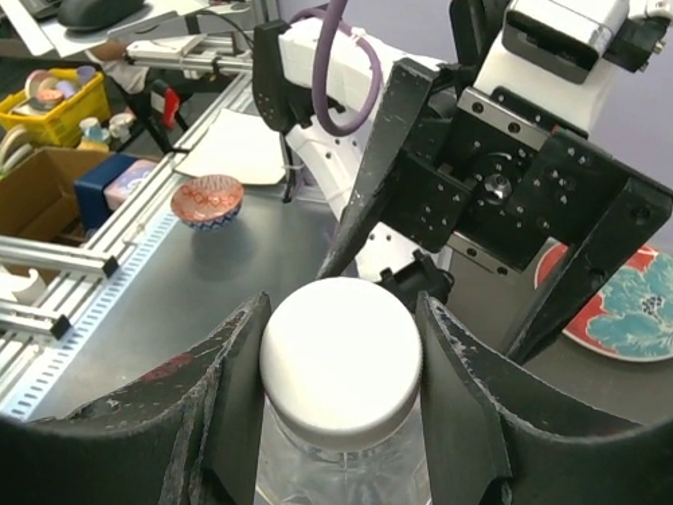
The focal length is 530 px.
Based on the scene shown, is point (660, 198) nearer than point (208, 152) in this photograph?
Yes

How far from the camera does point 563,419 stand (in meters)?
0.069

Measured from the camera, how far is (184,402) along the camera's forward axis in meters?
0.079

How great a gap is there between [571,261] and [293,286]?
583mm

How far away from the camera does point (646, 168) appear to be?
29.02 inches

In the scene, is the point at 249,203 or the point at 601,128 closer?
the point at 601,128

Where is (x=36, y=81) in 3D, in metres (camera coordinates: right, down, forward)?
(-1.520, -0.871, 2.692)

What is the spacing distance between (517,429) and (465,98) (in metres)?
0.211

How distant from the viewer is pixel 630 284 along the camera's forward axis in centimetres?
71.3

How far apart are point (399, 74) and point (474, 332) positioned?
51.9 centimetres

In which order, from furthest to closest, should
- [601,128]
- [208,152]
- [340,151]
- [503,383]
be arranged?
[208,152] → [601,128] → [340,151] → [503,383]

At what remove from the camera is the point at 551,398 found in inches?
3.20

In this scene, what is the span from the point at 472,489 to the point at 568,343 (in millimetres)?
653

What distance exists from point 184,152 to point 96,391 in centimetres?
52.3

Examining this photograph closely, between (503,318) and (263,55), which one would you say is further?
(503,318)

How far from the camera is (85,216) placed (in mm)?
1636

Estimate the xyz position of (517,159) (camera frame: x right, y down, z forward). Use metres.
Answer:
(0.092, -0.047, 0.261)

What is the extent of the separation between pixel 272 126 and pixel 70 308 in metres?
0.445

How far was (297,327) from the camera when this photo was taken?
12.7 cm

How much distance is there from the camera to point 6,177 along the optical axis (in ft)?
5.473

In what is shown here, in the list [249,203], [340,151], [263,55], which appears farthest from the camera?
[249,203]

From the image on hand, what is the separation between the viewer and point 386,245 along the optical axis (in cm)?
57.8

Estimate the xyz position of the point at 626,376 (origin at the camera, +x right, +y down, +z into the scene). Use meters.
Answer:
(0.355, 0.152, 0.629)
